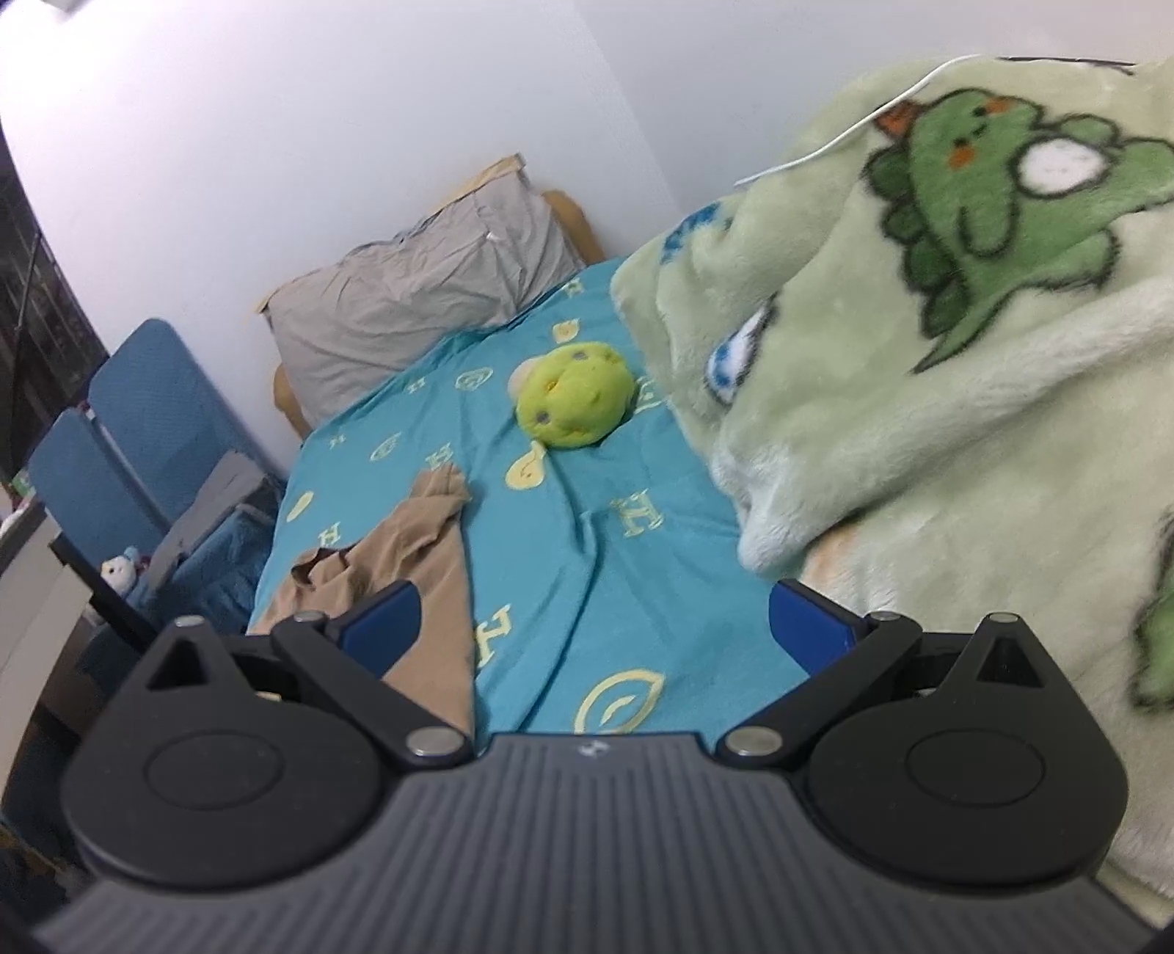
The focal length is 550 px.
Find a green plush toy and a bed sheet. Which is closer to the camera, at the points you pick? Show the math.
Green plush toy: pixel (572, 395), depth ≈ 58.1 cm
Bed sheet: pixel (617, 610), depth ≈ 39.6 cm
Compare the depths: 39.6 < 58.1
Closer to the camera: bed sheet
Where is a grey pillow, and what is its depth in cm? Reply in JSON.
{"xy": [352, 323], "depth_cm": 101.8}
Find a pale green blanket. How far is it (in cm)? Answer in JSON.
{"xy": [907, 346], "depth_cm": 20.4}
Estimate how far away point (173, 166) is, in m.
0.906
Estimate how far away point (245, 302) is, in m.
1.119
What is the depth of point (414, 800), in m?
0.043
